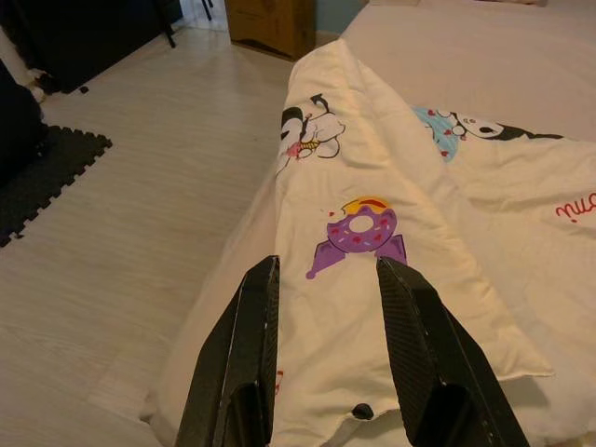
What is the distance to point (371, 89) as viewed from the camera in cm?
61.4

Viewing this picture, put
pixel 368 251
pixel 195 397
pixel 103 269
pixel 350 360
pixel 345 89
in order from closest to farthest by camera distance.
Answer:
pixel 195 397 < pixel 350 360 < pixel 368 251 < pixel 345 89 < pixel 103 269

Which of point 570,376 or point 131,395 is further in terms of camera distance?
point 131,395

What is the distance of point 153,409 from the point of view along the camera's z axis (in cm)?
45.3

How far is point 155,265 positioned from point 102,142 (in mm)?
635

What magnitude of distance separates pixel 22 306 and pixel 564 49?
4.812 ft

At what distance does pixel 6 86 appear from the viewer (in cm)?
113.5

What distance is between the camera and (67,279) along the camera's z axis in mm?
1002

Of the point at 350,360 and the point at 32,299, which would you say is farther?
the point at 32,299

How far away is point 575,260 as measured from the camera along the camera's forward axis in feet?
1.649

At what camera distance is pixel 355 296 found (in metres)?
0.395

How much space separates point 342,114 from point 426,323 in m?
0.520

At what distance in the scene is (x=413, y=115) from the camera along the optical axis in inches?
23.76

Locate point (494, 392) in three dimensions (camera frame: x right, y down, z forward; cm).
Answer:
(3.4, 3.1, 6.9)

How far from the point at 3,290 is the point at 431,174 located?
1.088m

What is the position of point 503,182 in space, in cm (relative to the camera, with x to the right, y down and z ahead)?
(30.1, -6.0, 57.9)

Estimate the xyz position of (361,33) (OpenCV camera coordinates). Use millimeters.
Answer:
(146, -477, 964)

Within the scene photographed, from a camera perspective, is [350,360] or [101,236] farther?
[101,236]

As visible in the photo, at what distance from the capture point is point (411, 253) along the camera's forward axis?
41.1cm

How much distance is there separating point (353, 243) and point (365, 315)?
96 mm

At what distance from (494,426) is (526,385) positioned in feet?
1.160

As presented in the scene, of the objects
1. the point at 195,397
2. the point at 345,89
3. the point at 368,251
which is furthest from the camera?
the point at 345,89

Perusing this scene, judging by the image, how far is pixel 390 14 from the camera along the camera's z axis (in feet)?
3.544
